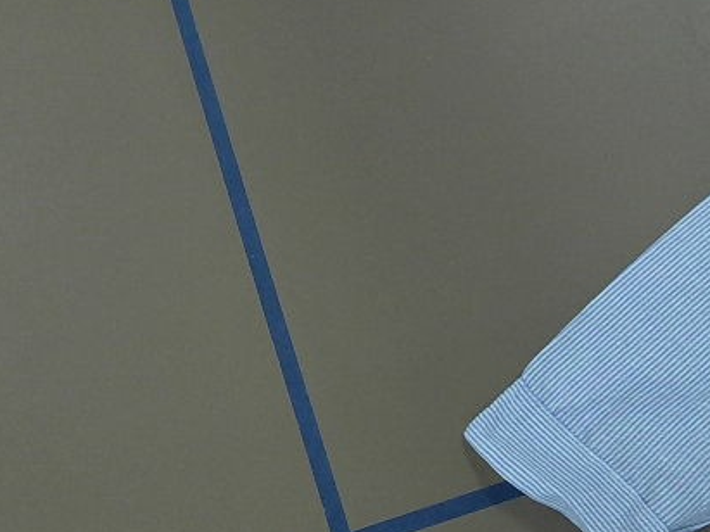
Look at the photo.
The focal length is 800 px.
[request] Camera-to-spot at (266,228) range?
[reply] 45.9 centimeters
[request] Estimate how far from the lens the spot at (109,387) is.
[reply] 44.4 centimeters
[request] The spot at (187,163): less than 24 centimeters from camera? Return a boolean.
[reply] false
[request] Range to the spot at (246,237)?
[reply] 45.9 centimeters
